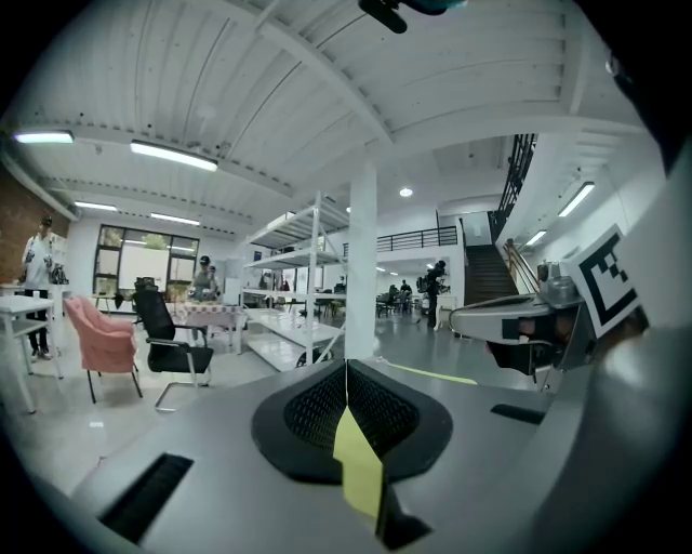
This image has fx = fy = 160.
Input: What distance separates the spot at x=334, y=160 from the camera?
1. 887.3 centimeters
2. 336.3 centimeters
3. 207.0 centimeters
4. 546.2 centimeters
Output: 3. 207.0 centimeters
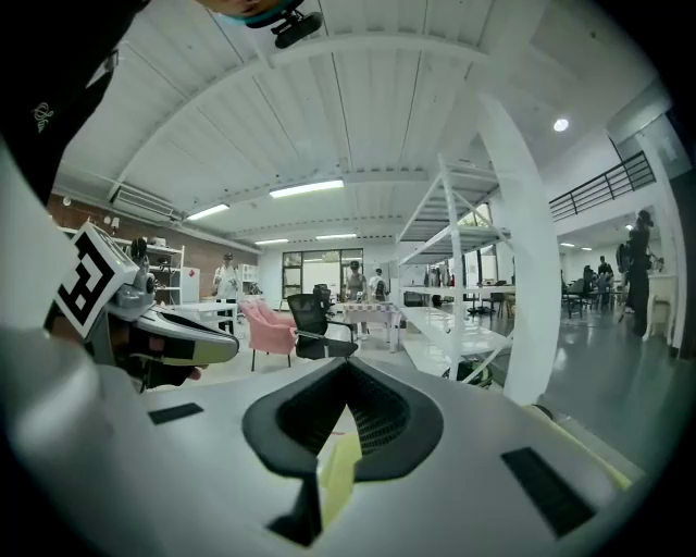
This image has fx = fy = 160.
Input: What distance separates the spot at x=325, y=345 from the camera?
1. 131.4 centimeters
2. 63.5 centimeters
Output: 1. 131.4 centimeters
